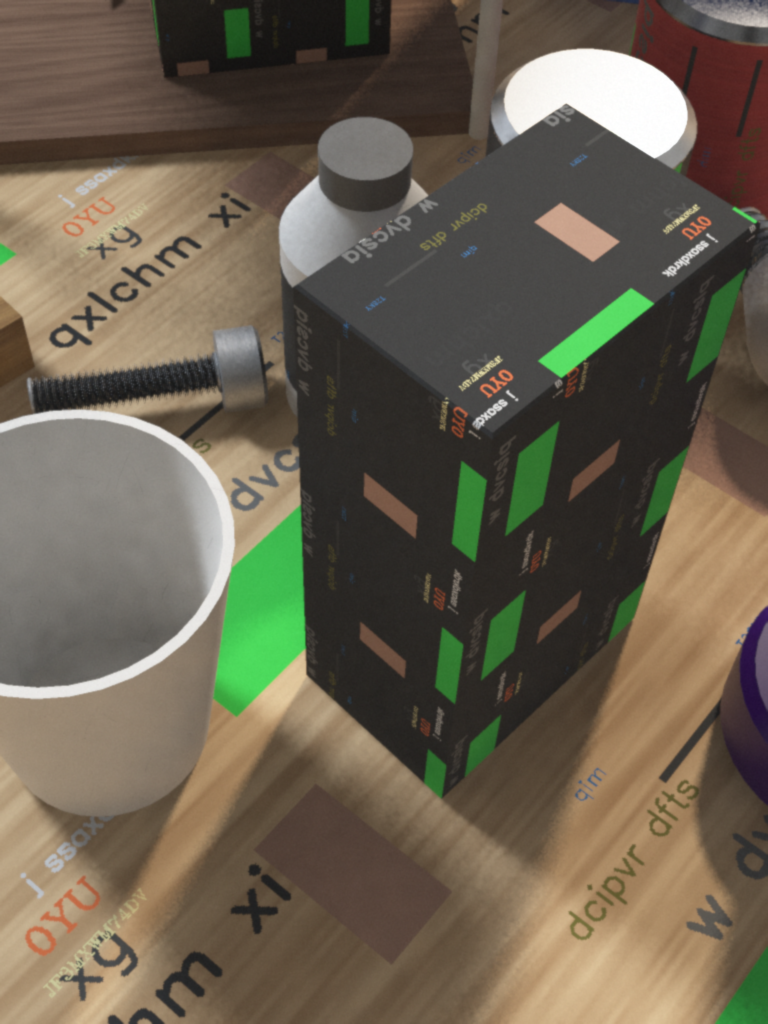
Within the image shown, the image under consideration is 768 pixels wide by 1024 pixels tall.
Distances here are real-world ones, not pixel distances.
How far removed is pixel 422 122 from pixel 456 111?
0.61 inches

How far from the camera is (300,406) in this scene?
359 millimetres

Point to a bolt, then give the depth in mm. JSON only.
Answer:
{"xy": [223, 371], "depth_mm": 513}

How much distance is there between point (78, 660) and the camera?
1.536 feet

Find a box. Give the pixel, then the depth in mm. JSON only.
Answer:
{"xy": [501, 430], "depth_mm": 303}

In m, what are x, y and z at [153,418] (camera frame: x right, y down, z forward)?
(-0.086, -0.035, 0.534)

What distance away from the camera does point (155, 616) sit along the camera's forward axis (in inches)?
18.11

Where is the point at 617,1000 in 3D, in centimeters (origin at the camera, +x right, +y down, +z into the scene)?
(6.7, 14.0, 41.2)

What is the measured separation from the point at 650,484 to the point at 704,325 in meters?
0.06

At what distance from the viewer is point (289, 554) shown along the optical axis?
50.0 cm

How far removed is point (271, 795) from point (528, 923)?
0.09m

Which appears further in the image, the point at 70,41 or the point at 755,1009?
the point at 70,41

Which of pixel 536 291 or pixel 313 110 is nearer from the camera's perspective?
pixel 536 291

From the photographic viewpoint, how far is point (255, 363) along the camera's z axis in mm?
515

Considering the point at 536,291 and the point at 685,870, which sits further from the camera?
the point at 685,870

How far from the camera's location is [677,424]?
1.281 ft

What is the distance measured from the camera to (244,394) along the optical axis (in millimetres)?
518

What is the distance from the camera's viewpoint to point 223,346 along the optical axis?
0.52m

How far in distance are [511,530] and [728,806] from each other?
157mm
